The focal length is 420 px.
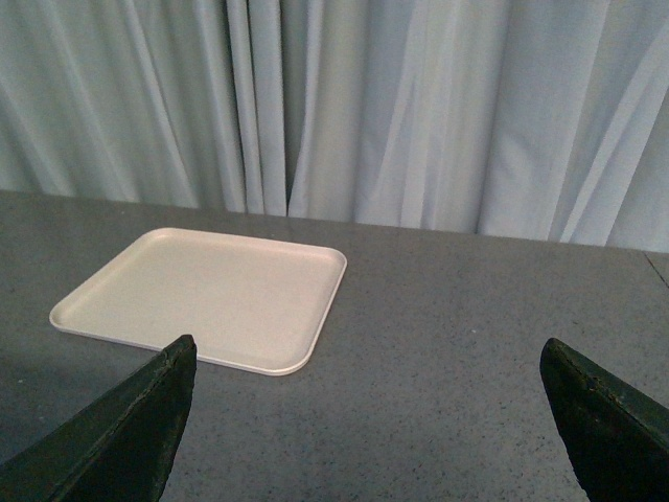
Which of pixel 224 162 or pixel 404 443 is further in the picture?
pixel 224 162

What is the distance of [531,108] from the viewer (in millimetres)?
511

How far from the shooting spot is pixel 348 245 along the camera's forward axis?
2.035 feet

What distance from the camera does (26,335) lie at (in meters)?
0.46

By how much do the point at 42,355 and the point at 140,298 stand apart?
11.5 cm

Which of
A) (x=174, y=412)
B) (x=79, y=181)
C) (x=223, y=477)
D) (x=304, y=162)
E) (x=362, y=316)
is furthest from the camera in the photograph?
(x=79, y=181)

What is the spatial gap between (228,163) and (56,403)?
0.40m

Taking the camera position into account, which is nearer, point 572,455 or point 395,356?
point 572,455

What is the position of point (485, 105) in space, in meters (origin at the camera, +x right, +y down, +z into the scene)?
(0.199, -0.200, 0.548)

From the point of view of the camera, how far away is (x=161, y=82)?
616mm

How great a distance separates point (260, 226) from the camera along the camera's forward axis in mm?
673

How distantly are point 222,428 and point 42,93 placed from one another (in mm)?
668

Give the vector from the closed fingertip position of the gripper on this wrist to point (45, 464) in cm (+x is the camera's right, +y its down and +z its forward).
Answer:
(-5.0, 0.8, -4.0)

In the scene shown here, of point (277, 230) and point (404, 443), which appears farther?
point (277, 230)

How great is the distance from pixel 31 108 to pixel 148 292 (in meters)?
0.44

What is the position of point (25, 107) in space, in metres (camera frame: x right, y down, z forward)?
(-0.517, -0.249, 0.690)

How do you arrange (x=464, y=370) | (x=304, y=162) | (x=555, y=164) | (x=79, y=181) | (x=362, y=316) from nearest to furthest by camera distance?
(x=464, y=370) → (x=362, y=316) → (x=555, y=164) → (x=304, y=162) → (x=79, y=181)

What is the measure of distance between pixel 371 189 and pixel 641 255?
39.9cm

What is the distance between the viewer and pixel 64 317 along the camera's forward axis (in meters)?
0.48

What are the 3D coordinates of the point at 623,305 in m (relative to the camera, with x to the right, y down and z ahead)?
(0.347, 0.060, 0.496)

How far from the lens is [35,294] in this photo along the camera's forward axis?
1.705 feet

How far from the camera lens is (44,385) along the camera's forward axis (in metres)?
0.40

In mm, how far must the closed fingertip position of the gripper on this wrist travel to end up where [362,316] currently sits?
386

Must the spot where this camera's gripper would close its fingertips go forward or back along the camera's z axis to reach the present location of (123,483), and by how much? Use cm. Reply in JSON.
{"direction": "back", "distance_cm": 2.9}

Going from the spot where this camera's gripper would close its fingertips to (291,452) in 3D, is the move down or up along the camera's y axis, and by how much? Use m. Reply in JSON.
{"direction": "down", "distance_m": 0.138}

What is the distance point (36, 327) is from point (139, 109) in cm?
37.2

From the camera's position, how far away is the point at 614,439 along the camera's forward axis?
76 millimetres
